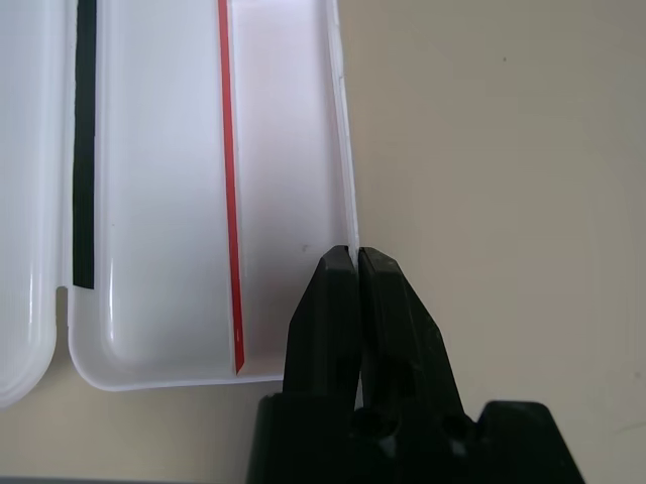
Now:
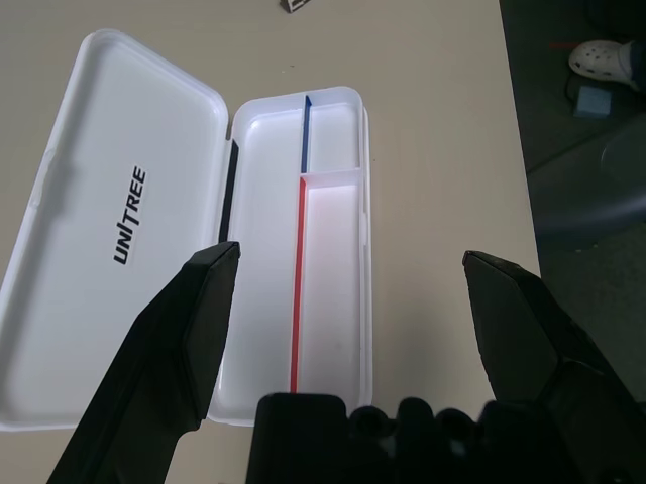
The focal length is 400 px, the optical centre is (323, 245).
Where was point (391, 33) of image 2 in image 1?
out of view
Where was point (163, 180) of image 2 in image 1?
out of view
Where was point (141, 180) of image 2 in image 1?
out of view
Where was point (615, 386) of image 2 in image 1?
on the gripper
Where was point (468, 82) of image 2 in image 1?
out of view
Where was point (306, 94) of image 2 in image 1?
out of view
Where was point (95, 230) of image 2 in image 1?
out of view
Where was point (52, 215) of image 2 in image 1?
out of view
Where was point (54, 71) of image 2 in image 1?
out of view
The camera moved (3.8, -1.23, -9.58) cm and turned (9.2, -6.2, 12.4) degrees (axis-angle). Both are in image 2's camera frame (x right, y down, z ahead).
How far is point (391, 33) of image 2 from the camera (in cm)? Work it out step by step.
Match in image 1: out of view, so can't triangulate
Depth ~ 27.8 cm
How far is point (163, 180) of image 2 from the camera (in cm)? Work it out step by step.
Match in image 1: out of view, so can't triangulate
Depth ~ 22.4 cm
